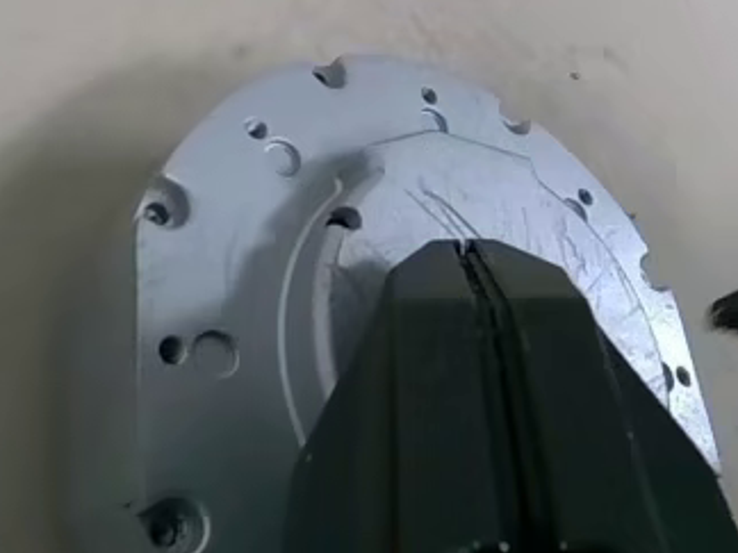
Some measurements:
Input: Could you estimate how far the lid at x=228, y=306 is from the camera?
Output: 4.1 in.
Input: Determine the distance from point x=577, y=383 to the lid at x=228, y=306.
Output: 1.9 in.
Input: please estimate depth for point x=1, y=80
Output: 5.2 in.
Input: How far is point x=684, y=399 from me, looking through this camera?
Output: 5.3 in.
Input: What depth does the camera see point x=575, y=233 at?
Output: 5.4 in.
Input: Assess if point x=577, y=383 is at a larger distance from the camera than point x=698, y=96.
Output: Nope.
Input: Need the farther of point x=636, y=101 and point x=392, y=237 from the camera.
Output: Point x=636, y=101.
